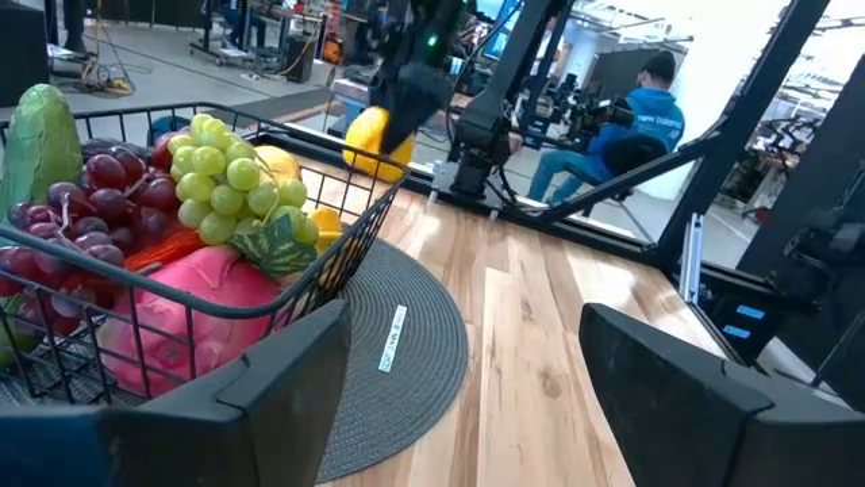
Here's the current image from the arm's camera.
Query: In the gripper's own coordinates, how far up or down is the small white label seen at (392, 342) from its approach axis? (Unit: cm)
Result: 15.6 down
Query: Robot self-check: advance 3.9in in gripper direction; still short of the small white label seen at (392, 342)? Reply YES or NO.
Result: YES
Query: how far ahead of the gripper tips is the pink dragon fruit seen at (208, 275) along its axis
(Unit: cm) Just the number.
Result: 12.9
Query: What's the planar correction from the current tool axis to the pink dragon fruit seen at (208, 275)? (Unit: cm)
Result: 13.9 to the left, then 4.4 down
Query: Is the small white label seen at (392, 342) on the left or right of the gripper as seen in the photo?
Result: left
